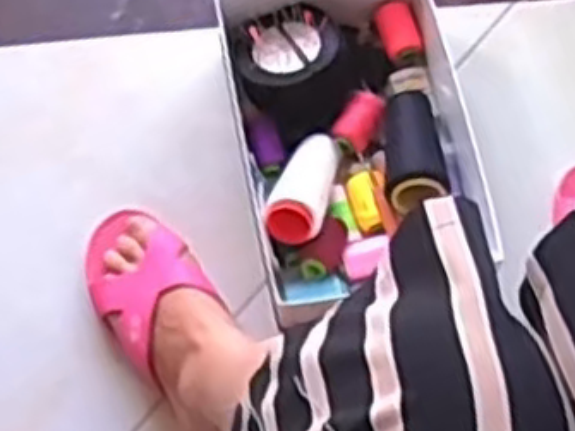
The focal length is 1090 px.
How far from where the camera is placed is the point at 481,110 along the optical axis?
1.02 meters

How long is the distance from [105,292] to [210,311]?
0.332ft

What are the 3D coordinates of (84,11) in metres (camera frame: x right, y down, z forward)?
(-0.194, -0.196, 1.040)

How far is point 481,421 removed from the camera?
1.288 feet

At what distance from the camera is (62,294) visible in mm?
945

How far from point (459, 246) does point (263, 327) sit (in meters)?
0.47

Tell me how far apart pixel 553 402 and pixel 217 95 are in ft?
2.04

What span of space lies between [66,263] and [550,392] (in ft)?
2.02

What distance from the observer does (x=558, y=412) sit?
1.339ft

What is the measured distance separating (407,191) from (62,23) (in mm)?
384

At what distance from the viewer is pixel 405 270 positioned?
0.46m

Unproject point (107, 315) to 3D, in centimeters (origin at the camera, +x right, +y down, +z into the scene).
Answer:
(-14.9, 8.2, 90.2)

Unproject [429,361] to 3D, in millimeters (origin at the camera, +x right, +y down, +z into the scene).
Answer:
(53, 55, 409)

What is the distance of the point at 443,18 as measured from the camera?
1034 mm

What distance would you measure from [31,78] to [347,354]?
0.66 m

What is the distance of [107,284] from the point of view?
2.976 feet

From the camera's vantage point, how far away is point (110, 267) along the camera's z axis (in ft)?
3.01

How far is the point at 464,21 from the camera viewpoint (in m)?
1.03
